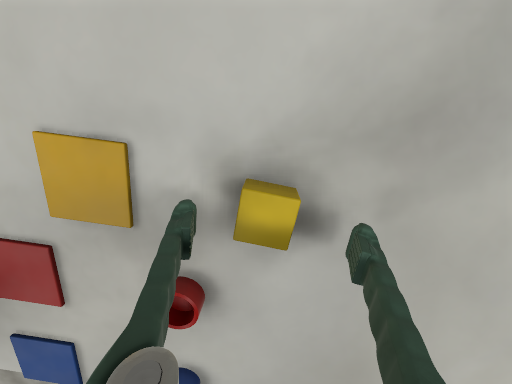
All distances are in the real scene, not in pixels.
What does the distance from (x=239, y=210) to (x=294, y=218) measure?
1.83 inches

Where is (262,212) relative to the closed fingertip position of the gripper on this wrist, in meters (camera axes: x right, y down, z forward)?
(-0.008, -0.013, 0.000)

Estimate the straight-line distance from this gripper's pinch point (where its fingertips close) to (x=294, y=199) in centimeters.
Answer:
3.0

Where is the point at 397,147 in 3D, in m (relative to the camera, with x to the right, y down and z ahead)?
(0.125, -0.039, 0.184)

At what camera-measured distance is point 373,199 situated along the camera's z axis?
20.0 cm

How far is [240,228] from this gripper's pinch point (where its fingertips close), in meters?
0.028

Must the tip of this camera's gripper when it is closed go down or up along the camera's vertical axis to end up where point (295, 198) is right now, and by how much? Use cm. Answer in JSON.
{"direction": "up", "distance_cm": 2.5}

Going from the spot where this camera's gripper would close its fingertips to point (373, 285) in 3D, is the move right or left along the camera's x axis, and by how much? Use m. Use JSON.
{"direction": "right", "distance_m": 0.051}

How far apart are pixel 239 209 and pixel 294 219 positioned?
0.047 meters

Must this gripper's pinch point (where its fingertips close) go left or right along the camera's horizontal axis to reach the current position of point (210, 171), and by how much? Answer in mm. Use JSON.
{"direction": "left", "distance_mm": 57}

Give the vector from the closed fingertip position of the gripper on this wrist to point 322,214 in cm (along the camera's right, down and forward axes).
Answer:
(5.3, -0.8, 3.5)

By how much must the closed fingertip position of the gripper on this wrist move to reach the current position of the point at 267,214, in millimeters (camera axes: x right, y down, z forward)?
(-4, -11, 1)

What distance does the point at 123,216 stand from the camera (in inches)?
8.56

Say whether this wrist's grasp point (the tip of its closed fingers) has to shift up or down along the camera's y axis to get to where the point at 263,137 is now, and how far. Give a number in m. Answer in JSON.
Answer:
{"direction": "up", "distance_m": 0.080}

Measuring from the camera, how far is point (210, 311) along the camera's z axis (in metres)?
0.259

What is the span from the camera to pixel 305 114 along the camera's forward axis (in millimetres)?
180

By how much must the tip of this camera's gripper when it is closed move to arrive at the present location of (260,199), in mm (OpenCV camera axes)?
(-10, -24, -3)

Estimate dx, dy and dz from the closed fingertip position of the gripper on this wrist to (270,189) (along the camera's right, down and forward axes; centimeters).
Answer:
(-0.1, -3.2, 0.6)

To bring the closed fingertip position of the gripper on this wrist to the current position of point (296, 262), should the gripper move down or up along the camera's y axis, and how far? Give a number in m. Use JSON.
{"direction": "down", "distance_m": 0.047}

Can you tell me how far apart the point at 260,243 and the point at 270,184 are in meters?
0.054
